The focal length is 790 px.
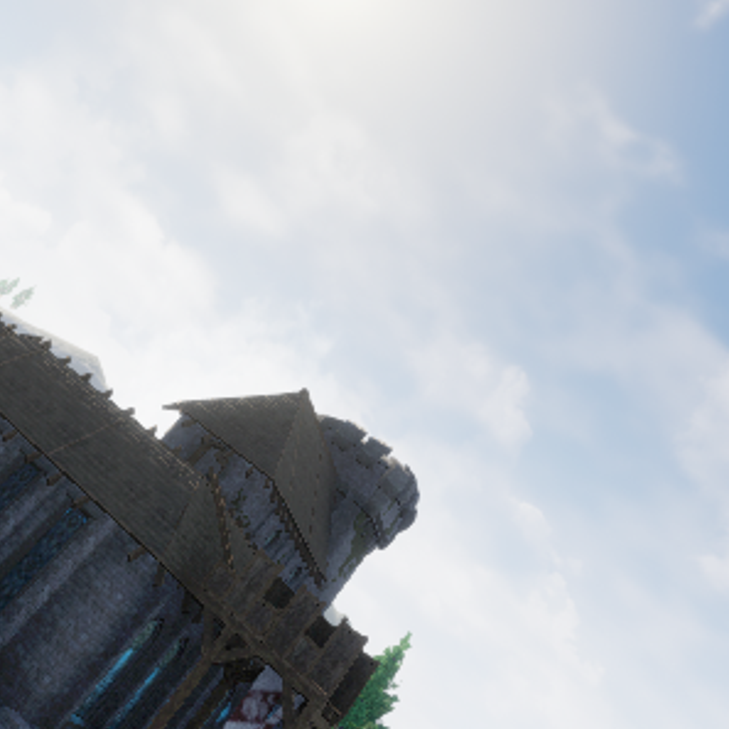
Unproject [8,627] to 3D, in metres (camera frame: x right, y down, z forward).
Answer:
(-11.62, 8.17, 28.67)

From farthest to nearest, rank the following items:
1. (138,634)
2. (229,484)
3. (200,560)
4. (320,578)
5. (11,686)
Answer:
1. (320,578)
2. (229,484)
3. (200,560)
4. (138,634)
5. (11,686)

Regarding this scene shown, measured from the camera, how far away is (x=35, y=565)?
3008cm

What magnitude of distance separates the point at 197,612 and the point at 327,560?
20.6 metres

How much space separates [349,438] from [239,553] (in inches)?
769

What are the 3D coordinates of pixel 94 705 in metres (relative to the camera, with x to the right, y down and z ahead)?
(-9.55, 11.64, 31.70)

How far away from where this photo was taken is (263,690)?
3118cm

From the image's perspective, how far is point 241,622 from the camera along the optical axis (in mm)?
29958

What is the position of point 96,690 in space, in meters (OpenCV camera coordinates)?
(-9.38, 11.03, 31.30)

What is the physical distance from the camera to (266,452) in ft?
135

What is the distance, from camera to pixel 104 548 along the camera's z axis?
30018 millimetres

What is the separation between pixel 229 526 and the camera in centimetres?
3614

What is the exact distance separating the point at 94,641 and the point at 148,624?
9.46 feet

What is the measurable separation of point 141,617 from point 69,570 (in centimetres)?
310

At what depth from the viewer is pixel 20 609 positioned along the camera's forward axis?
29.1m

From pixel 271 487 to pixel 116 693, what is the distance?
11728mm

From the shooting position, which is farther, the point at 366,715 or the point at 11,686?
the point at 366,715

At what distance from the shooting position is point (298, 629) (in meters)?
29.6

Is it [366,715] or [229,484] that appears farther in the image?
[366,715]

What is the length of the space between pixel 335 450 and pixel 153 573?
27.1 metres

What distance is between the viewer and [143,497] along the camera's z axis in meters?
31.0

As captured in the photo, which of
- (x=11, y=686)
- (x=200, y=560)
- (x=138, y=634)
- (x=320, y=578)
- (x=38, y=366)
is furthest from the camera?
(x=320, y=578)

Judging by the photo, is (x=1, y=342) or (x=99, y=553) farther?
(x=1, y=342)
